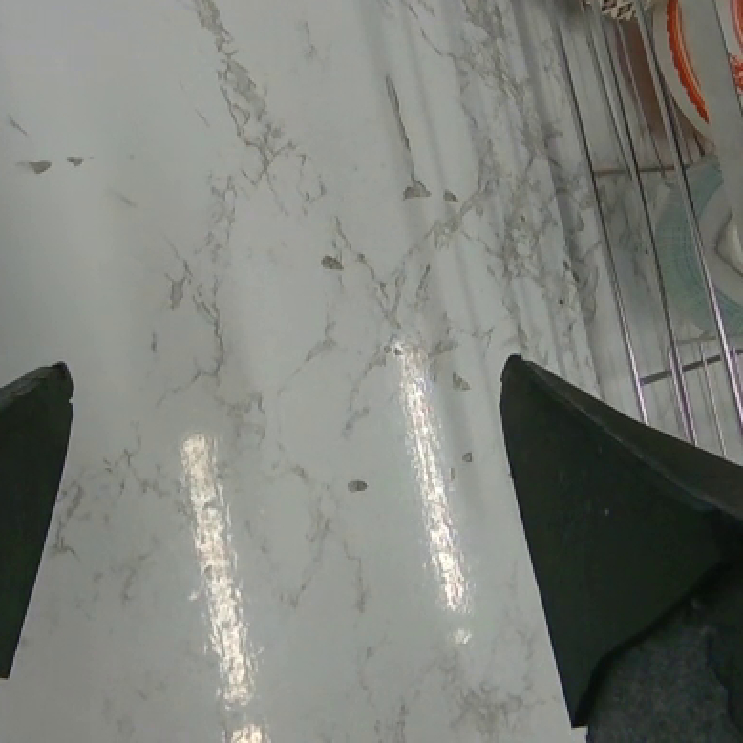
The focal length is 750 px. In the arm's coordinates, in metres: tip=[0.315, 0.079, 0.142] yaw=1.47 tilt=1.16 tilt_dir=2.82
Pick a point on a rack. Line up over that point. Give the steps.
Rack: pixel (593, 102)
Going straight down, the gripper lands at: (115, 415)
Error right in the image: about 0.270 m
Error up in the image: about 0.186 m
Image right, in the arm's axes = (cos(yaw), sin(yaw)) = (cos(1.47), sin(1.47)) = (0.101, 0.995)
Image up, in the arm's axes = (-sin(yaw), cos(yaw)) = (-0.995, 0.101)
Move = error right * image right + error up * image up = 0.270 * (0.101, 0.995) + 0.186 * (-0.995, 0.101) = (-0.158, 0.287) m
Target = tip + move = (0.315, 0.079) + (-0.158, 0.287) = (0.157, 0.366) m
Distance to move = sqrt((-0.158)^2 + 0.287^2) = 0.328 m
Lined up before the move (within 0.02 m)? 0.328 >= 0.02, so no
